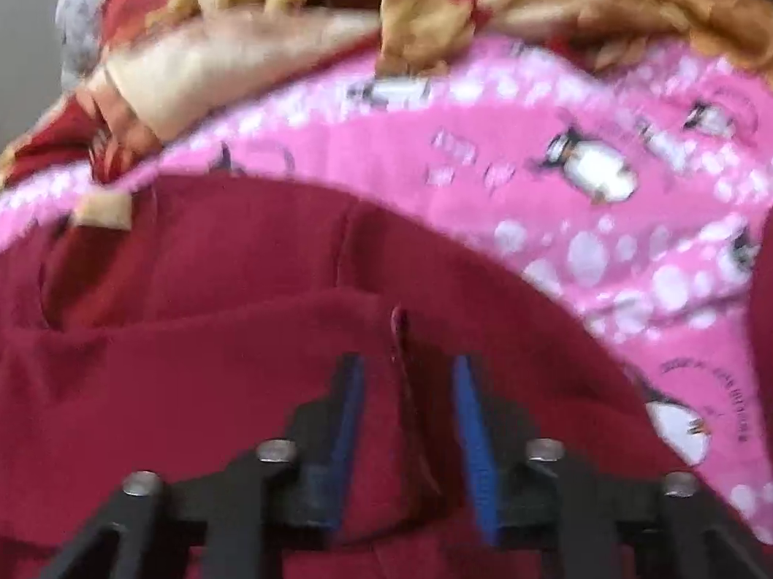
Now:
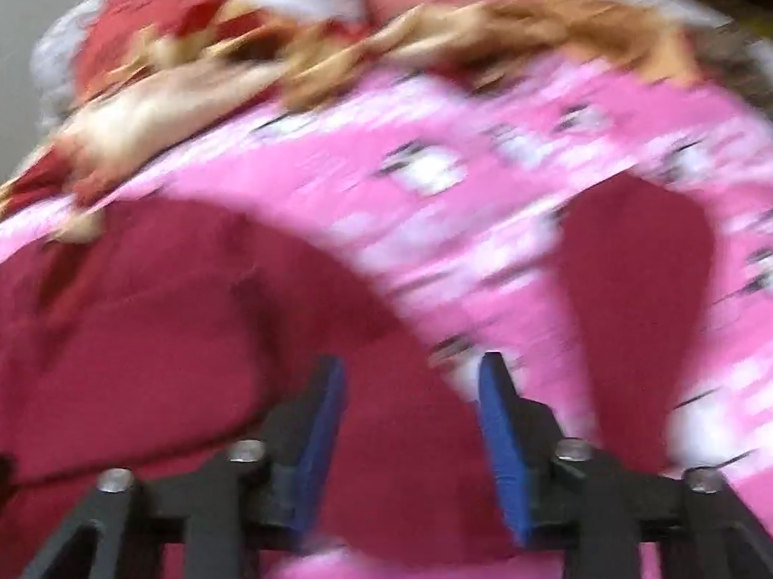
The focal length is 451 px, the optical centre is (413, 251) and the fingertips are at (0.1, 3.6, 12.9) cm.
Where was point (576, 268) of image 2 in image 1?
[764, 308]
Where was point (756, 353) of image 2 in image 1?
out of view
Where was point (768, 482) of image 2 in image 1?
out of view
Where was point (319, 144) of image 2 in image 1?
[444, 123]
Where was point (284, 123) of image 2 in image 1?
[387, 90]
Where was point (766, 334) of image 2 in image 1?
out of view
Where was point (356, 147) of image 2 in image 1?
[497, 130]
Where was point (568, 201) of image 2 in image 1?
[756, 227]
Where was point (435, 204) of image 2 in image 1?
[609, 216]
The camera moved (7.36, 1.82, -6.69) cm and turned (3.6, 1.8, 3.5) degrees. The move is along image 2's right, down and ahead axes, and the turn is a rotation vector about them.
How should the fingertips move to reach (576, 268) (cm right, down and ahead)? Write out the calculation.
In image 1: (764, 308)
Lens distortion: too large to triangulate
Depth by eye: about 22.1 cm
Right of the camera: about 8.4 cm
Down from the camera: about 0.9 cm
From the fingertips = (right, down, depth) - fingertips = (8.4, 0.9, 22.1) - (0.1, 3.6, 12.9) = (8.3, -2.7, 9.2) cm
If I closed now, would that point be between the fingertips? no
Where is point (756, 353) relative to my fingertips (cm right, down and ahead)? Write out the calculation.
In image 1: out of view, so can't triangulate
Depth by eye: about 18.7 cm
Right of the camera: about 18.5 cm
Down from the camera: about 5.5 cm
From the fingertips = (right, down, depth) - fingertips = (18.5, 5.5, 18.7) - (0.1, 3.6, 12.9) = (18.4, 1.9, 5.8) cm
If I closed now, would that point be between the fingertips? no
